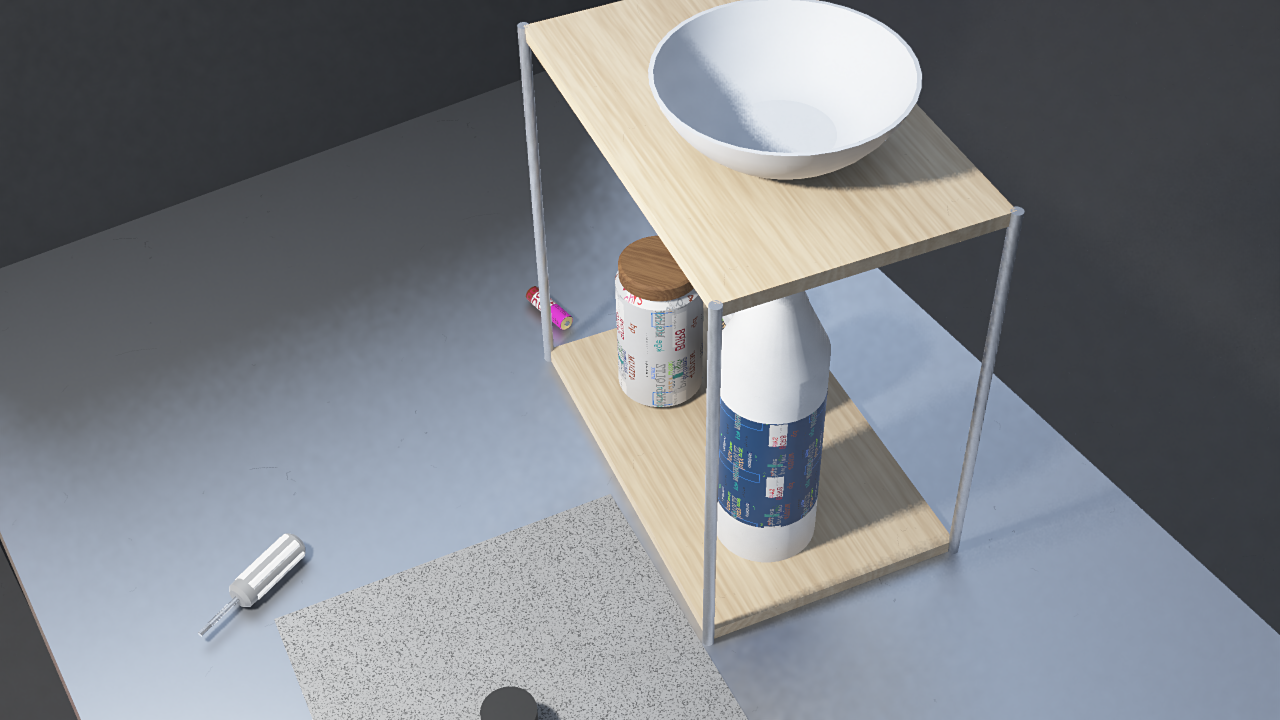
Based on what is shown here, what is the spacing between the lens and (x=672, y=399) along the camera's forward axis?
4.251 feet

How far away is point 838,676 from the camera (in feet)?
3.728

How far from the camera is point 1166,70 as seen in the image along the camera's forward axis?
10.681ft

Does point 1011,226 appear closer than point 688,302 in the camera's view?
Yes

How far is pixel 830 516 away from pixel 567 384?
9.88 inches

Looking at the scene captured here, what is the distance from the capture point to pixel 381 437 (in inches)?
51.37

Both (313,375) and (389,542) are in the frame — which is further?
(313,375)

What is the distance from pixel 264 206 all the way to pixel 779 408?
2.124 feet

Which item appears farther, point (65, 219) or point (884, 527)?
point (65, 219)

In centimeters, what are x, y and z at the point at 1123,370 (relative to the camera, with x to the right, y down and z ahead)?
(79.5, 1.7, 266.1)

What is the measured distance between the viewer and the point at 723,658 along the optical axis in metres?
1.149

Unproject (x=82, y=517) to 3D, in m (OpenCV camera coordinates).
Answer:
(-0.431, 0.122, 1.251)

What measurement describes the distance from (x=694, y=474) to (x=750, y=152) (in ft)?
1.236

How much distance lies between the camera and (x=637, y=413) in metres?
1.304

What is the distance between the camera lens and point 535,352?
1.371 m

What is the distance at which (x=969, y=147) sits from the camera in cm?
308.9

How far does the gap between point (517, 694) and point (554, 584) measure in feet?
0.389
